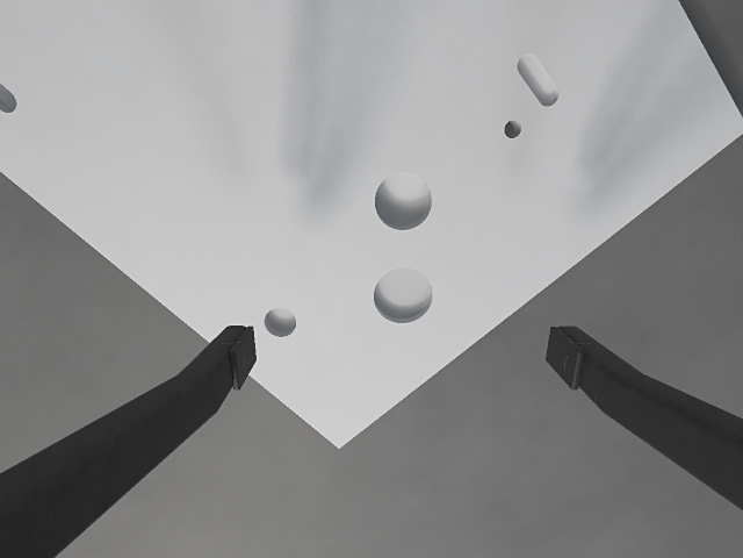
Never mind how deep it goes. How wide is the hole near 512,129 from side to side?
0.006 m
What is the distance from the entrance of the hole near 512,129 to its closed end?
0.007 m
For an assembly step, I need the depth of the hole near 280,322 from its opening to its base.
0.005 m
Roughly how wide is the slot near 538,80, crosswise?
0.007 m
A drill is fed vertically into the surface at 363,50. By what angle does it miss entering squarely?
0 degrees
